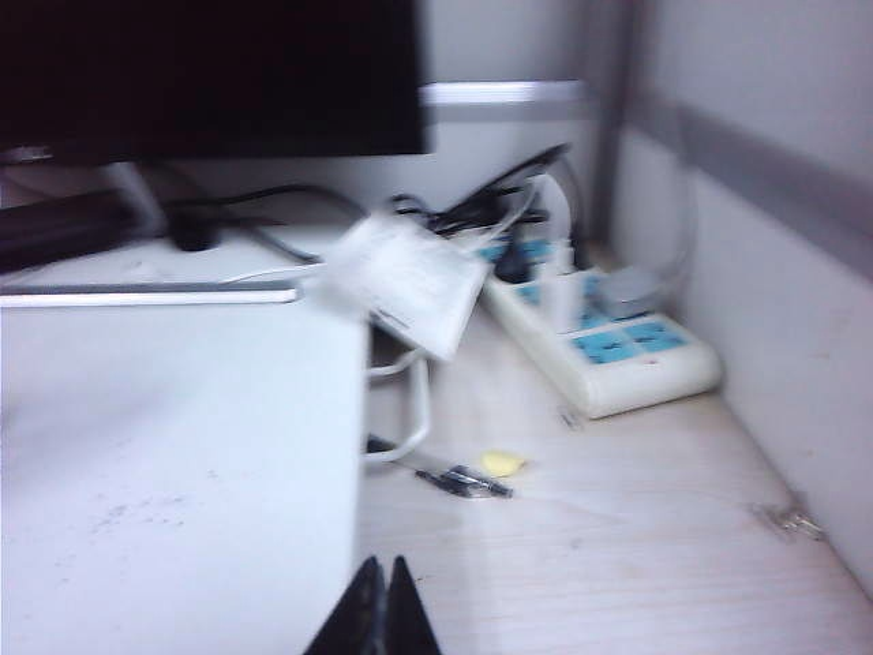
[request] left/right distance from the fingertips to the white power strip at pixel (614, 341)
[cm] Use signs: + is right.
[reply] 12.1
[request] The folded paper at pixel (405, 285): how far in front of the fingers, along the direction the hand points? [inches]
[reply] 13.1
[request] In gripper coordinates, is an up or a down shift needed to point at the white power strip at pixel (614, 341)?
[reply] down
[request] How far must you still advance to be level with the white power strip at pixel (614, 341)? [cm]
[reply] 30.3
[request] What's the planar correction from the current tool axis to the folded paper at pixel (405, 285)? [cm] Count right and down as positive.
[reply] [-2.6, 12.7]
